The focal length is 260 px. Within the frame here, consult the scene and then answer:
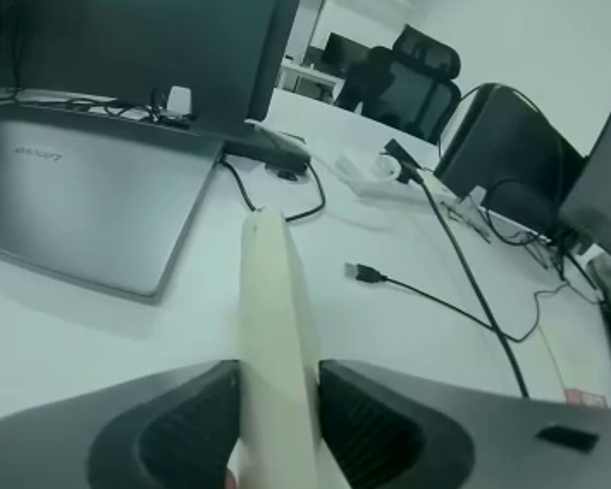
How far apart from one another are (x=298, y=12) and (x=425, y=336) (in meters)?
3.79

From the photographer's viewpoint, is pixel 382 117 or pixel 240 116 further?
pixel 382 117

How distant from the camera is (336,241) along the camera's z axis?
0.927ft

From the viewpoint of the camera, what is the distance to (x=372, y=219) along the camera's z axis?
1.150ft

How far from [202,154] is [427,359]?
30.7cm

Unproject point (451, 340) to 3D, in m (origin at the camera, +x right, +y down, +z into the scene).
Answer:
(0.143, 0.093, 0.233)

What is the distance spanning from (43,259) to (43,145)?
17.3cm

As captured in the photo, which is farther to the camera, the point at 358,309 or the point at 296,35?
the point at 296,35

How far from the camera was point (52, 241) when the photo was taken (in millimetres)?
129

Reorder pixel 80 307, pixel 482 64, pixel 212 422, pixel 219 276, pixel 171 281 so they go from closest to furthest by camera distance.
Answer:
pixel 212 422 < pixel 80 307 < pixel 171 281 < pixel 219 276 < pixel 482 64

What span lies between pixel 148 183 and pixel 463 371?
333 mm

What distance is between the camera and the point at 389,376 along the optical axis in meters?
0.09

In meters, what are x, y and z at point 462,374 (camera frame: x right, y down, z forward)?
(0.142, 0.116, 0.206)

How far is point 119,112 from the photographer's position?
32.9 cm

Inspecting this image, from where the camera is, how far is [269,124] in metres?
0.50

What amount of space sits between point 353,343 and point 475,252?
1.096 ft

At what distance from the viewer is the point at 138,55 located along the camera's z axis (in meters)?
0.30

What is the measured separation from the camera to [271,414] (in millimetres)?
88

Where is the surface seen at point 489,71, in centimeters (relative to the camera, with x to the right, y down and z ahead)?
(138.3, -123.2, 148.6)

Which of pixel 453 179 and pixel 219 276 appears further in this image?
pixel 453 179

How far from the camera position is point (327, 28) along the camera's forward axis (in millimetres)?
2630

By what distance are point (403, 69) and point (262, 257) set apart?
1323 millimetres

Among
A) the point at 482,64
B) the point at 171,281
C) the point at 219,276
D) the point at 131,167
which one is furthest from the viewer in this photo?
the point at 482,64
